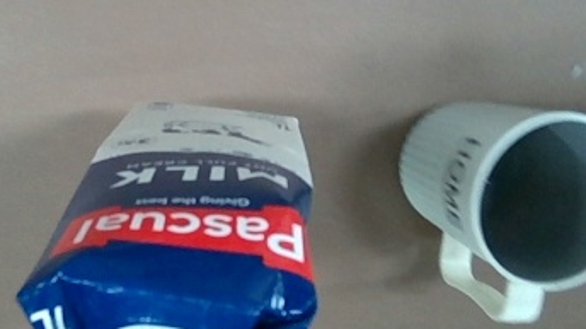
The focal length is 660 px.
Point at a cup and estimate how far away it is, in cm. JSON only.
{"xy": [515, 200], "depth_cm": 38.6}
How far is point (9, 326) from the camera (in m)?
0.38
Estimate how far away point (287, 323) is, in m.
0.13
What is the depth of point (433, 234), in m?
0.40
